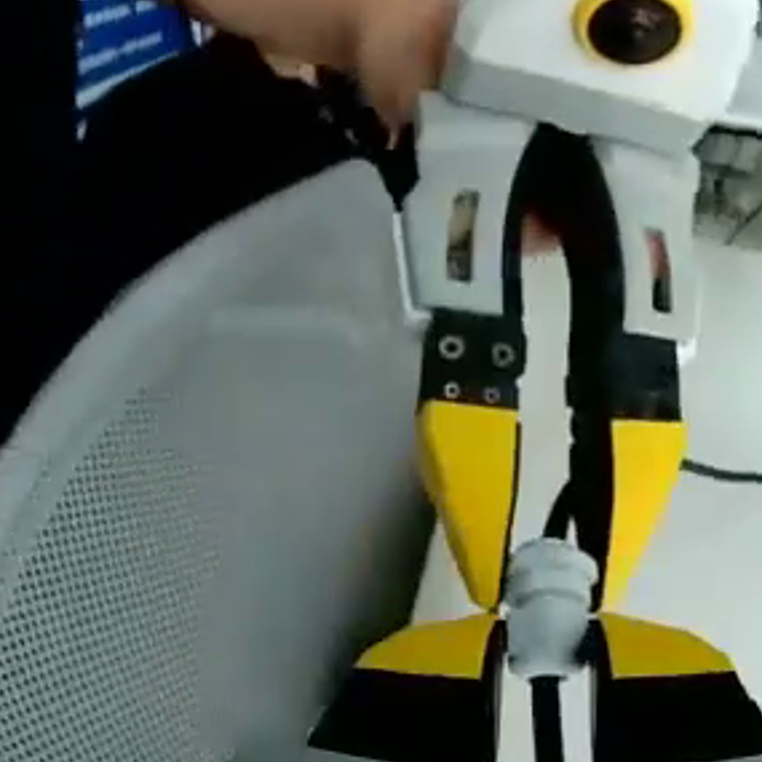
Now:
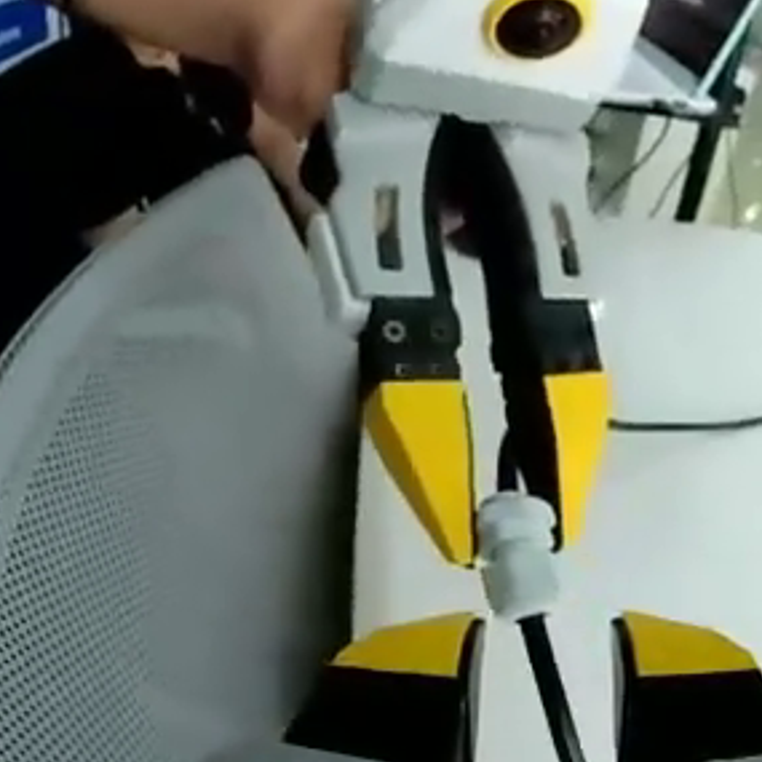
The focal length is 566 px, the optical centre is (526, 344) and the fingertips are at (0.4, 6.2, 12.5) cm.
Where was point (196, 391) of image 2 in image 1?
[283, 392]
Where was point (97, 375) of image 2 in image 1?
[167, 370]
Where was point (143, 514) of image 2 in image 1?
[205, 511]
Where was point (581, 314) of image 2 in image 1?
[666, 353]
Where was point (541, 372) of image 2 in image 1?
[610, 414]
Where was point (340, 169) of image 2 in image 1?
[420, 171]
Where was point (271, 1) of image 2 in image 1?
[373, 3]
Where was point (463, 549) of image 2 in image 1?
[490, 591]
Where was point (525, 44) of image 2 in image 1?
[620, 47]
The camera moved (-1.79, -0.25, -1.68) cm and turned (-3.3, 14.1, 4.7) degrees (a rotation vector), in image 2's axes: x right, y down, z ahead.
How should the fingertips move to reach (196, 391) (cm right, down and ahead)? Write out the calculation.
In image 1: (283, 392)
Lens distortion: too large to triangulate
Depth ≈ 25.3 cm
Right of the camera ≈ -16.8 cm
Down from the camera ≈ 2.4 cm
Offset = (right, down, depth) − fingertips = (-16.8, 2.4, 25.3) − (0.4, 6.2, 12.5) = (-17.2, -3.8, 12.8) cm
Would the fingertips close on that exact spot? no
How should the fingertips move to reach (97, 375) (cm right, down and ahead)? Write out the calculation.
In image 1: (167, 370)
Lens distortion: too large to triangulate
Depth ≈ 19.7 cm
Right of the camera ≈ -18.9 cm
Down from the camera ≈ 1.4 cm
Offset = (right, down, depth) − fingertips = (-18.9, 1.4, 19.7) − (0.4, 6.2, 12.5) = (-19.3, -4.8, 7.2) cm
Would the fingertips close on that exact spot? no
